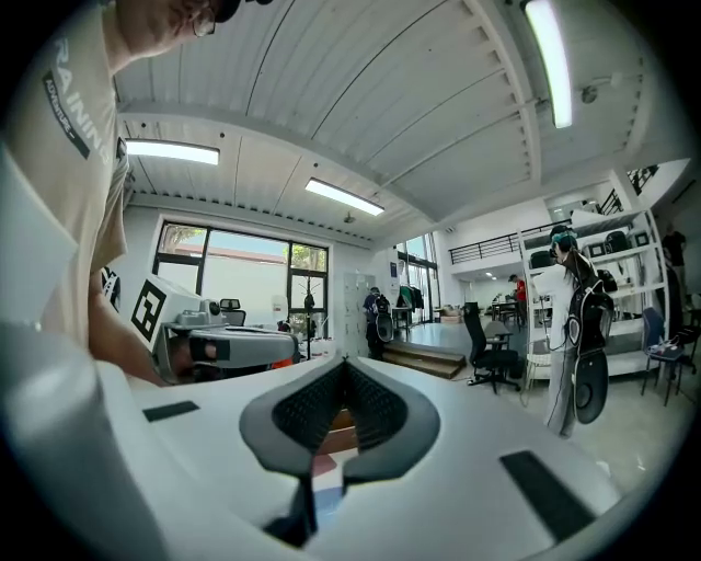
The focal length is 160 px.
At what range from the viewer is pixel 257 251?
3.160m

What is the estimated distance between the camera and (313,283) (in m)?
3.737

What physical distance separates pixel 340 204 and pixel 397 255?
2926 mm

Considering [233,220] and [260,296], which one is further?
[260,296]

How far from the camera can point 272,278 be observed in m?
3.263

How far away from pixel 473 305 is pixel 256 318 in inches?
144.76

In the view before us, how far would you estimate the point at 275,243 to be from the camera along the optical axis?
338.1cm

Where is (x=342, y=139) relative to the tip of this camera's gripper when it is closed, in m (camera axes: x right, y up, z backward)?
(-0.061, 1.558, -1.411)

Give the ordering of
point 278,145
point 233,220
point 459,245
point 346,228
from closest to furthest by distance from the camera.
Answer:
point 278,145, point 233,220, point 346,228, point 459,245

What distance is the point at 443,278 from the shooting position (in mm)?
5461

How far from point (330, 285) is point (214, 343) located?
12.109 feet

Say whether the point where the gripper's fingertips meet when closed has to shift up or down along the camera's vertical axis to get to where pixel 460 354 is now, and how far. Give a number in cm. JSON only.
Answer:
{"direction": "down", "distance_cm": 135.7}

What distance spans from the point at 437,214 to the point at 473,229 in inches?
127.05

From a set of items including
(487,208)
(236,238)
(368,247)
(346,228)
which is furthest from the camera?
(368,247)

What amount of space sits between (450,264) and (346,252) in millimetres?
4103

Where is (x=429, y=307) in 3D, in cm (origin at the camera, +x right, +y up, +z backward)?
(307.2, -118.9, -579.1)

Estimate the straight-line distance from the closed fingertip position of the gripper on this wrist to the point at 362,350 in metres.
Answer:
3.594

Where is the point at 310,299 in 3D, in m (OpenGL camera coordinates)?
(-0.628, -0.394, -2.672)

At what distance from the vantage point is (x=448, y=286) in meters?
5.419

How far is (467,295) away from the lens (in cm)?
555.8

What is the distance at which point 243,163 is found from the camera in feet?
5.481

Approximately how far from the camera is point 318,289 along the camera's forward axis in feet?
12.398

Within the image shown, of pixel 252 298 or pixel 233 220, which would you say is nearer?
pixel 233 220

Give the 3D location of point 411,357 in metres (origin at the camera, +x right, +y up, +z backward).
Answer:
(1.202, -1.568, -2.853)

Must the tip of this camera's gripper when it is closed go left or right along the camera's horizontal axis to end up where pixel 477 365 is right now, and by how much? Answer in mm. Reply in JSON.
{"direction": "right", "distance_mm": 1617}

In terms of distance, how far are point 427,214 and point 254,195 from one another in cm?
302.0

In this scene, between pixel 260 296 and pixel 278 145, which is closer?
pixel 278 145
